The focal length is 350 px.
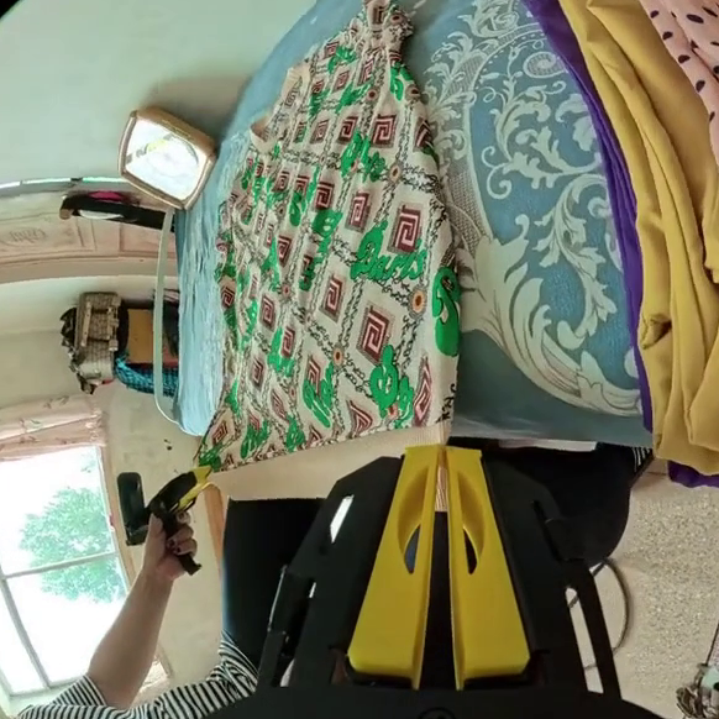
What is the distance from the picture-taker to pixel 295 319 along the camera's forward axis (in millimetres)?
364

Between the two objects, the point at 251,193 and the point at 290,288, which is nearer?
the point at 290,288

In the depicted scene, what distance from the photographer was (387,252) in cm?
25.2

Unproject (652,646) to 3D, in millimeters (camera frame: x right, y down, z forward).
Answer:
(520, 492, 313)

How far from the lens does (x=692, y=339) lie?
6.8cm

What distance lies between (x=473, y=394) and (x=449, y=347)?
0.107ft

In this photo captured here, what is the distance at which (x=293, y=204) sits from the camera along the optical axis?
40.6 centimetres

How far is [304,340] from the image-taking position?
34.1 centimetres

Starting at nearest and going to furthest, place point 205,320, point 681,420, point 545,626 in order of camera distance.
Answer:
point 545,626 → point 681,420 → point 205,320

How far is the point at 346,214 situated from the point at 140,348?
7.469 feet

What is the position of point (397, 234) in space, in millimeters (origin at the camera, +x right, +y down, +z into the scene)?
(23, -89, 245)

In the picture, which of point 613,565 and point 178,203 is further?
point 178,203

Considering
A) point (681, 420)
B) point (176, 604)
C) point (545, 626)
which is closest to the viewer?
point (545, 626)

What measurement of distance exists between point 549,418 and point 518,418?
1.8 cm

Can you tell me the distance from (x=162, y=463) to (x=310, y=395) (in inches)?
115.23

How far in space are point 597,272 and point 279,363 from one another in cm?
32.2

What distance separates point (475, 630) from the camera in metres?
0.049

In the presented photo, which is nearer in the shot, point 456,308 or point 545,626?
point 545,626

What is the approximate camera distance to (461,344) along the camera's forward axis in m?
0.189

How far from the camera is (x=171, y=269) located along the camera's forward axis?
1898 millimetres

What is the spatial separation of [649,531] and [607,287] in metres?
0.553

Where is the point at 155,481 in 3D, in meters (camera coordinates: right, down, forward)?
(-1.763, 0.875, 2.588)

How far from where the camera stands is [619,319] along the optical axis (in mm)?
119
